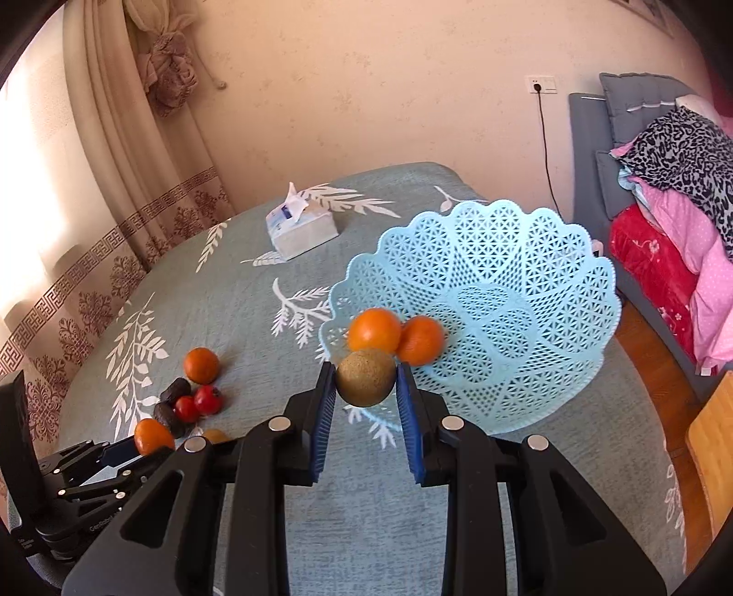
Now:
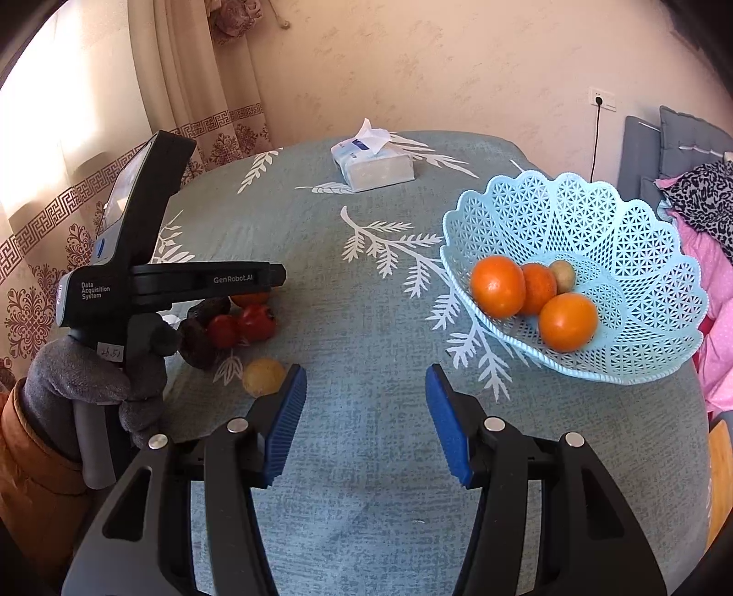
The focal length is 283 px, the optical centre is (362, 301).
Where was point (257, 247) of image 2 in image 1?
[211, 327]
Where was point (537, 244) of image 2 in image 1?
[440, 284]
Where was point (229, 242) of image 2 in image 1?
[190, 325]
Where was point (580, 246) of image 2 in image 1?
[486, 274]
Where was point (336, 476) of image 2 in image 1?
hidden
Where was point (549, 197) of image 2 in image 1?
[447, 233]
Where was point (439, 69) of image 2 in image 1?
[374, 97]
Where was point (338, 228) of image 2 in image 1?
[270, 303]
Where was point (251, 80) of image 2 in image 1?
[201, 146]
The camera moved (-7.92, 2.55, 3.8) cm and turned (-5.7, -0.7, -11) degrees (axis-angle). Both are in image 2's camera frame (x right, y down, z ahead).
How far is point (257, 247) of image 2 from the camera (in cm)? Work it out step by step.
Match in image 1: (211, 327)
Lens distortion: too large to triangulate
Depth by eye ~ 30.1 cm
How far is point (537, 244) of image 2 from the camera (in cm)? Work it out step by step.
Match in image 1: (440, 284)
Lens distortion: too large to triangulate
Depth by eye ~ 21.9 cm
